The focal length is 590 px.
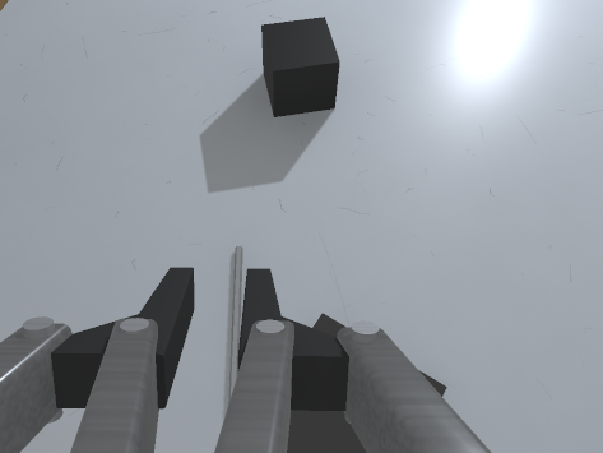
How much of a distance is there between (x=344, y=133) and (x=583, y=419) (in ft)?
0.524

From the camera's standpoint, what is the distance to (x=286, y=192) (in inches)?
10.72

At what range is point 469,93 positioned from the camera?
0.307 metres

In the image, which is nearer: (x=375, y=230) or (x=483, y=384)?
(x=483, y=384)

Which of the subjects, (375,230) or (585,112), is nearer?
(375,230)

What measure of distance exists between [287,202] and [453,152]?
0.085 m

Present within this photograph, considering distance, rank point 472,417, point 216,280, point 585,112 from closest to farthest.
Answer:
point 472,417 < point 216,280 < point 585,112

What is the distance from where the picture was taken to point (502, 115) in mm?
300

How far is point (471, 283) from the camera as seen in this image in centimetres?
25.1

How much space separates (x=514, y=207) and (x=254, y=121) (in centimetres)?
13.0

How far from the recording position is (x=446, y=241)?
0.261 m

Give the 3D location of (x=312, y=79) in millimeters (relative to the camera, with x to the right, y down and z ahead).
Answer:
(5, -69, 279)

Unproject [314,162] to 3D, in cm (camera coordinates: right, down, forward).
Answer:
(0.6, -3.0, 28.2)

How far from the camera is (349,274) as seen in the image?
0.251 m

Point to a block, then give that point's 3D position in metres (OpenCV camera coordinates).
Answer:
[300,66], at (-0.001, -0.073, 0.270)

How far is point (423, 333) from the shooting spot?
0.782ft

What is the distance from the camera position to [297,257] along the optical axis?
25.5 centimetres

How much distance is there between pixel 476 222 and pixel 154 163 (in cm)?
15.1
